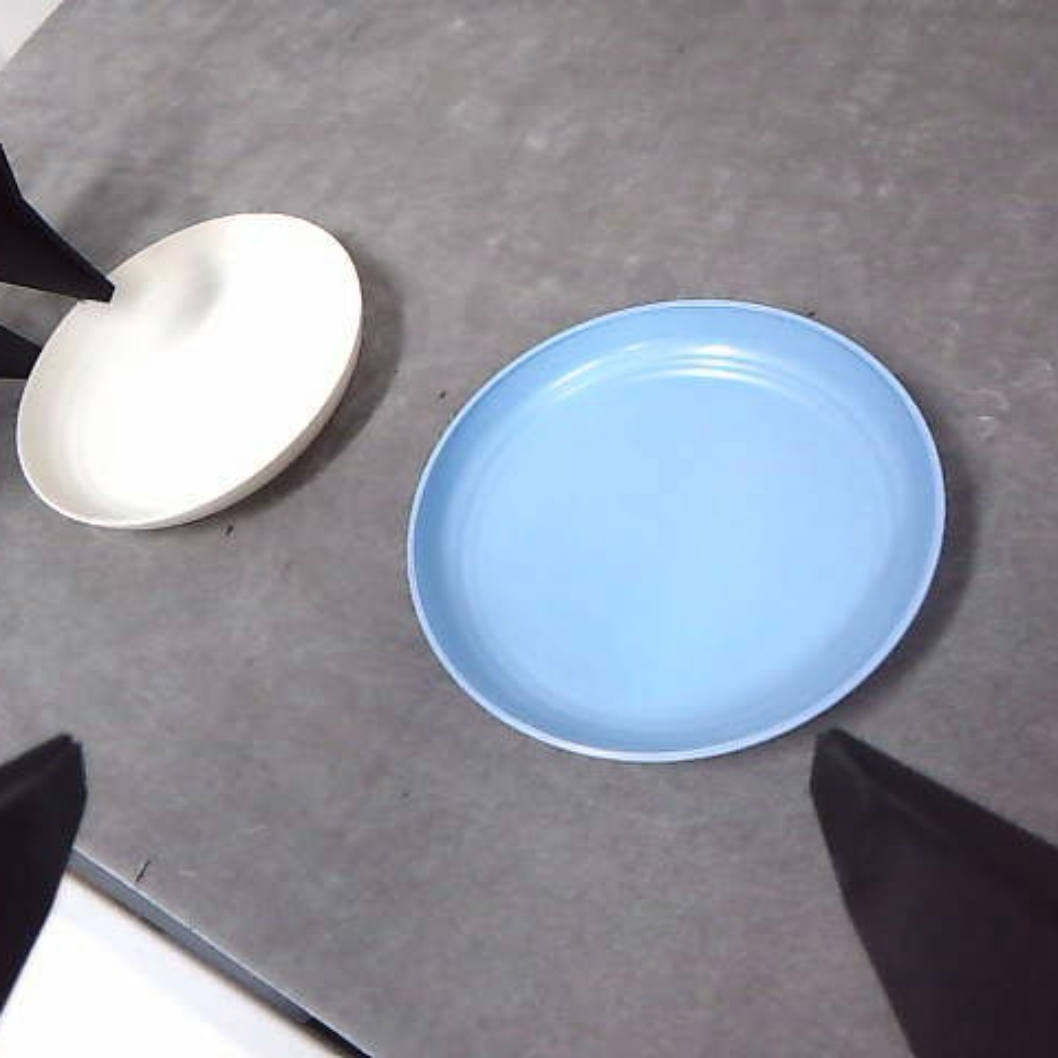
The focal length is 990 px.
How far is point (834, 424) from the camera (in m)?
0.38
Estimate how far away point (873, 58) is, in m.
0.48
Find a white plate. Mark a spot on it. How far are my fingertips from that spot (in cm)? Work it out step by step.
Where the fingertips would meet: pixel (455, 764), depth ≈ 12.3 cm
White plate: pixel (188, 373), depth ≈ 54.2 cm
Ahead = object depth - fingertip depth = 54.2 - 12.3 = 41.9 cm
Right of the fingertips ≈ -14.2 cm
Down from the fingertips ≈ -11.3 cm
Distance = sqrt(ahead^2 + right^2 + down^2) = sqrt(41.9^2 + (-14.2)^2 + (-11.3)^2) = 45.7 cm
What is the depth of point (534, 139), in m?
0.54
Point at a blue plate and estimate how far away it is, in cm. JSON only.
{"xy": [679, 530], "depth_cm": 38.9}
